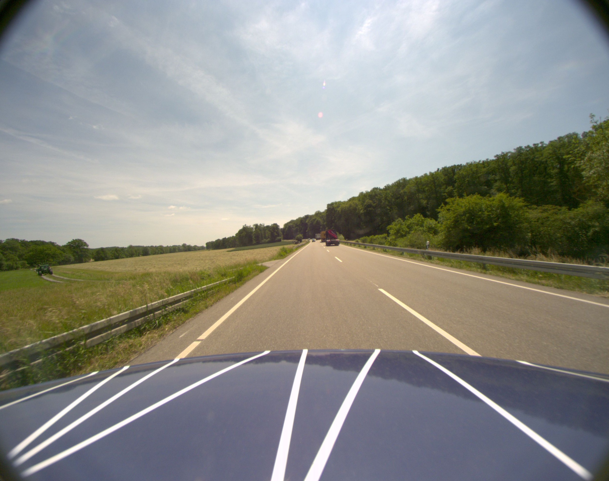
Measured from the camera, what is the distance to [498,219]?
19384 millimetres

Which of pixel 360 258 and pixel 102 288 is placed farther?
pixel 102 288

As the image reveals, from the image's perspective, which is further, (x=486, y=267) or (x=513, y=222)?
(x=513, y=222)

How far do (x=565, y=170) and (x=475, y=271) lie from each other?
4511 inches

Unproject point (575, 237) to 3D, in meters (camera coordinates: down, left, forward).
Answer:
(-0.44, -21.52, 17.05)

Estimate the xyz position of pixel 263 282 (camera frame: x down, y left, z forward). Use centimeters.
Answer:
(162, 176, 884)

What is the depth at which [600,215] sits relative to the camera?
16680 millimetres

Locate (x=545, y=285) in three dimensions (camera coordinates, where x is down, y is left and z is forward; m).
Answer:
(1.25, -7.12, 6.34)

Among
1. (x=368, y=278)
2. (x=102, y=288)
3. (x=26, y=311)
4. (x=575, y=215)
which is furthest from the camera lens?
(x=102, y=288)

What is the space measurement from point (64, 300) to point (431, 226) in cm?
4488

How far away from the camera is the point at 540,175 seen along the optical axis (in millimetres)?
78331

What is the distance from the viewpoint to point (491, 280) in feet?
25.3

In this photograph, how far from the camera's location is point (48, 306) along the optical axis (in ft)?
53.0

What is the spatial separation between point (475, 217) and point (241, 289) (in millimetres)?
22461

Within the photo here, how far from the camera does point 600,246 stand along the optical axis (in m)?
16.9

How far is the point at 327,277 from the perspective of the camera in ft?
30.6

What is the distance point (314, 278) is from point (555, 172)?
11752cm

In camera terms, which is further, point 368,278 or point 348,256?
point 348,256

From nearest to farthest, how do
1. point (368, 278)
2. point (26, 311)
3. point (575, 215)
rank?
1. point (368, 278)
2. point (26, 311)
3. point (575, 215)

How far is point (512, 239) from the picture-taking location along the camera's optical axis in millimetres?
18653

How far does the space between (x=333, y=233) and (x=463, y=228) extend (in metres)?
27.9

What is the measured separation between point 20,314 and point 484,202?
37.7 m

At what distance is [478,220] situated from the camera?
18866 mm
